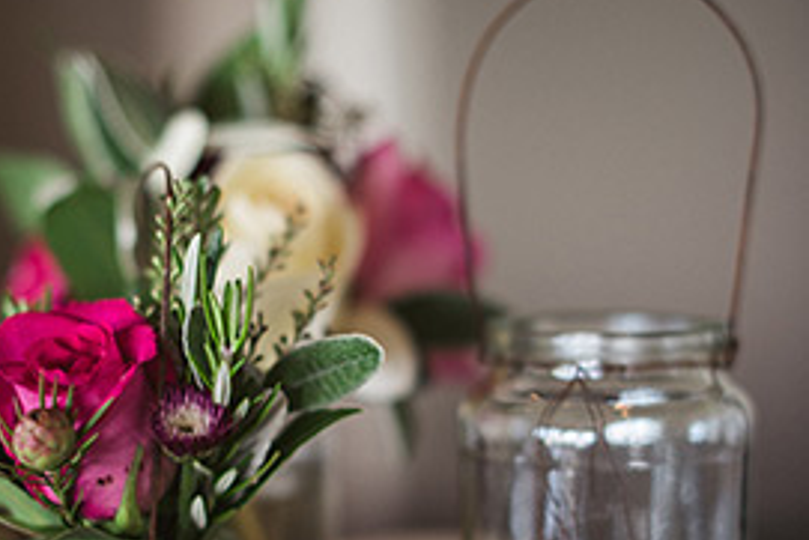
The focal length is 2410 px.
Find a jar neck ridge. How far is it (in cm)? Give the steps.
Position in the image: (610, 341)
Edge pixels: (494, 341), (732, 341)
Span in pixels = 732 - 494 = 238 px
Physical span ≈ 6.9 cm
Depth = focal length * physical span / span in pixels = 2410 * 6.9 / 238 = 69.9 cm
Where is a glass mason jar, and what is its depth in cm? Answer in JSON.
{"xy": [607, 523], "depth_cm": 69.8}
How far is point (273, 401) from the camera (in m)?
0.645
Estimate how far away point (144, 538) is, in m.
0.656
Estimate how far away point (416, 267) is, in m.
0.823
